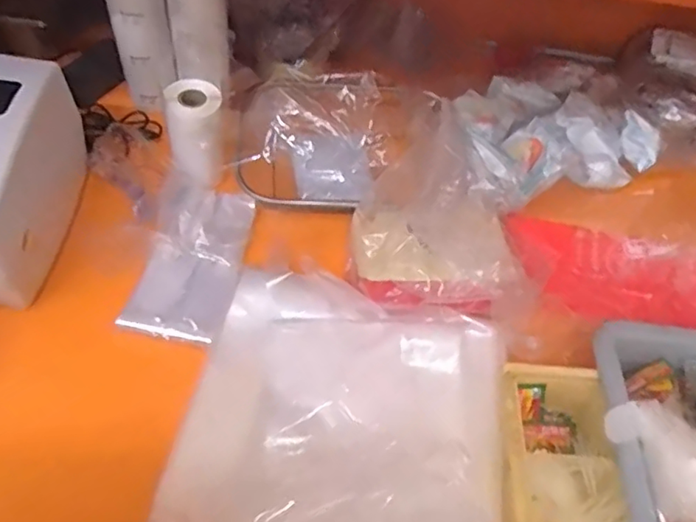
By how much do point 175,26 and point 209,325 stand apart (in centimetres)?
34.9

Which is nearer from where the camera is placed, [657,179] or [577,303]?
[577,303]

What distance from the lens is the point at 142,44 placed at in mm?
695

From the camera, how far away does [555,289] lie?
636 millimetres

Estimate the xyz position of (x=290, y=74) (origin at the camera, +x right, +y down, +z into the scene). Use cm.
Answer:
(-7.4, -24.4, 73.6)

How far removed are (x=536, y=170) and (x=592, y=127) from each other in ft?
0.301

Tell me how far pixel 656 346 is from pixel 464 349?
0.678 ft

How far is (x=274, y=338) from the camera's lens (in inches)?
23.62

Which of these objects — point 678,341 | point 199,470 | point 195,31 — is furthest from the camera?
point 195,31

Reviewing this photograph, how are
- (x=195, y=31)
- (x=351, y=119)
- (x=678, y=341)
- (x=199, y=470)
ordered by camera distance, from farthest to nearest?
1. (x=351, y=119)
2. (x=195, y=31)
3. (x=678, y=341)
4. (x=199, y=470)

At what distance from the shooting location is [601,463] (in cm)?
54.0

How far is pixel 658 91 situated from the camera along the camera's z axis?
852 mm

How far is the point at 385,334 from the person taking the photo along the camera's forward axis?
0.617 m

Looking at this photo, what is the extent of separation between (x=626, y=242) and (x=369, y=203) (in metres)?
0.353

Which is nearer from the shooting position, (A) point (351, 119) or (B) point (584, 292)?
(B) point (584, 292)

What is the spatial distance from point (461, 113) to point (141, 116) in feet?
1.423

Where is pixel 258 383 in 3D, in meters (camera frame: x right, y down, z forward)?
(-0.087, 0.119, 0.571)

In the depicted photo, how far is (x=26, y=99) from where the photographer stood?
1.784 ft

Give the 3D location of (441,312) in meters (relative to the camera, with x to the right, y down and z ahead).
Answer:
(0.103, 0.056, 0.621)

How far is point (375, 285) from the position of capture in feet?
1.999

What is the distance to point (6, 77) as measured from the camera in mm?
556

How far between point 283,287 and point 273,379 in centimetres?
10.0

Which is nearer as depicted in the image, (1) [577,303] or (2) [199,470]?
(2) [199,470]
